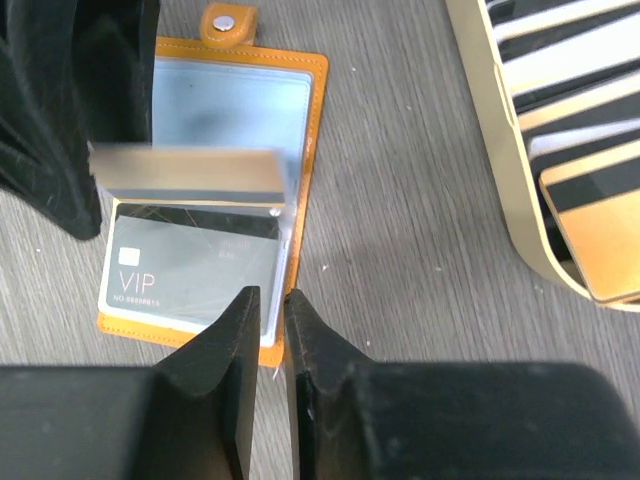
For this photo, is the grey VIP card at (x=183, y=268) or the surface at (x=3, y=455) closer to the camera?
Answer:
the surface at (x=3, y=455)
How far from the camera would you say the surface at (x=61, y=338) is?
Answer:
9.2 in
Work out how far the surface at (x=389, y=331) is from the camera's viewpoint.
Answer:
8.8 in
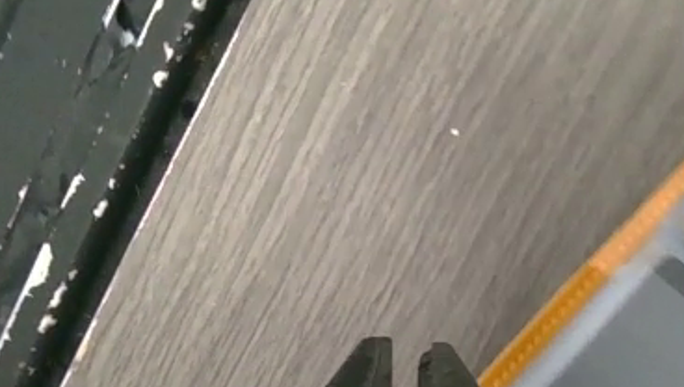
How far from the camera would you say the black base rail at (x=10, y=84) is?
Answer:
8.2 in
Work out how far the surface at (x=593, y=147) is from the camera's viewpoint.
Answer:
7.5 in
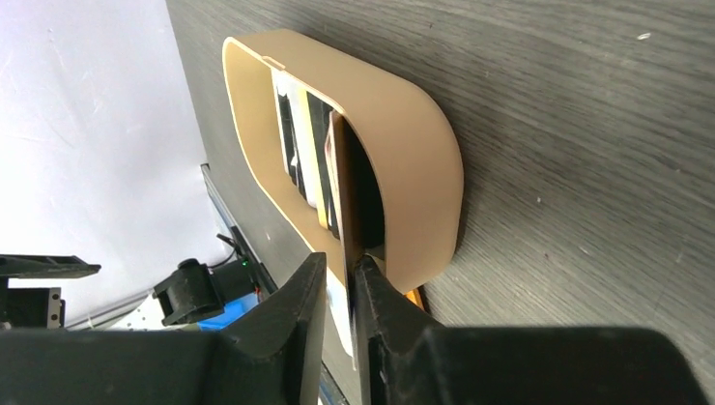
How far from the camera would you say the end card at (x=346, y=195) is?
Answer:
5.5 in
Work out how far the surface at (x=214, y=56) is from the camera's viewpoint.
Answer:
18.4 in
